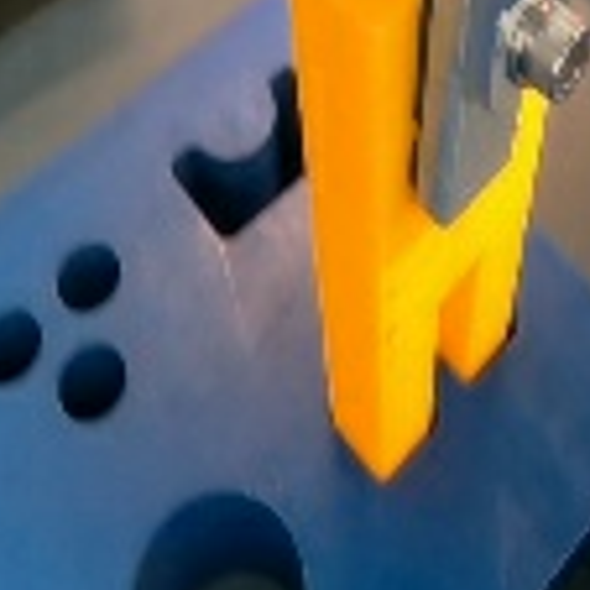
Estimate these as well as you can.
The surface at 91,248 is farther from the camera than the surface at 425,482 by 4 cm.
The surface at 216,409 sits 22 cm from the camera.
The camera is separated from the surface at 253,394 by 22 cm.
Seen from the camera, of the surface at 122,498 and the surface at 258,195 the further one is the surface at 258,195.
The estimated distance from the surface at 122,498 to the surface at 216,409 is 3 cm.
